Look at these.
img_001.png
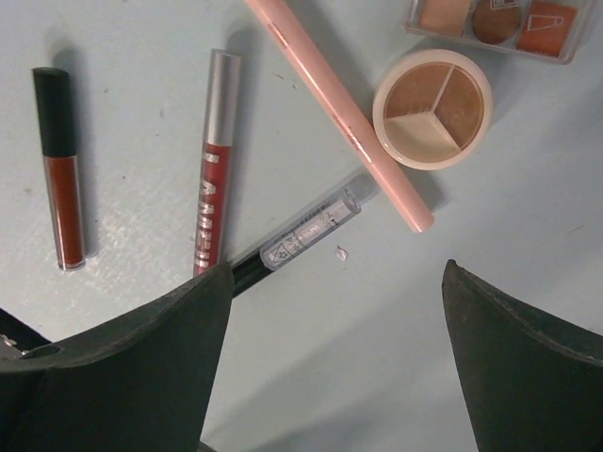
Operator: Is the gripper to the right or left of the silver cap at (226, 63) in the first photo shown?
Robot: right
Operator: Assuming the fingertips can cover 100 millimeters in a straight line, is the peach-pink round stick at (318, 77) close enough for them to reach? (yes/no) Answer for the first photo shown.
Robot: yes
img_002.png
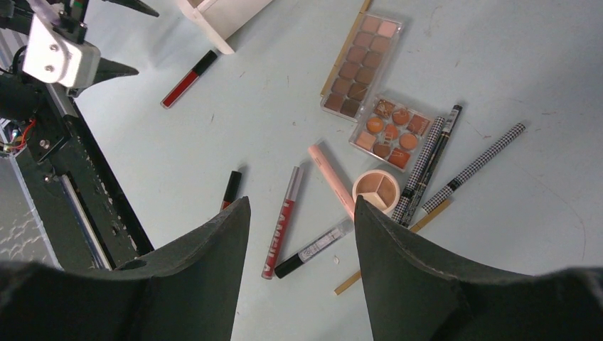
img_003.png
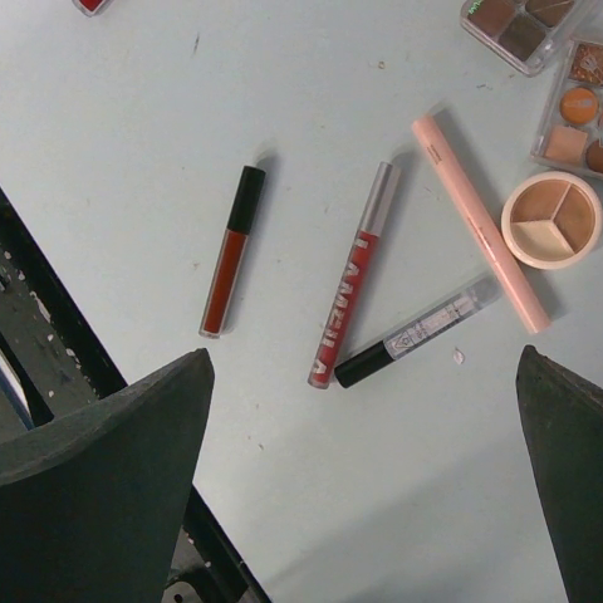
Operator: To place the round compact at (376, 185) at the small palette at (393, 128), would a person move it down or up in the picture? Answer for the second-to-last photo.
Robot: up
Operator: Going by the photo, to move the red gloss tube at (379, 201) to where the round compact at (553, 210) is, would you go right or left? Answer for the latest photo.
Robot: right
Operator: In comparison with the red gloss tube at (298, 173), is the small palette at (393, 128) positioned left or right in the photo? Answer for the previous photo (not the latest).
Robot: right
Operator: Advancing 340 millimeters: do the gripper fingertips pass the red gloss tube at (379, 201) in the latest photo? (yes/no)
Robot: yes
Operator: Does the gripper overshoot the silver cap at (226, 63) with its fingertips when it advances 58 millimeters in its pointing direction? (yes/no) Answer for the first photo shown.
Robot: no
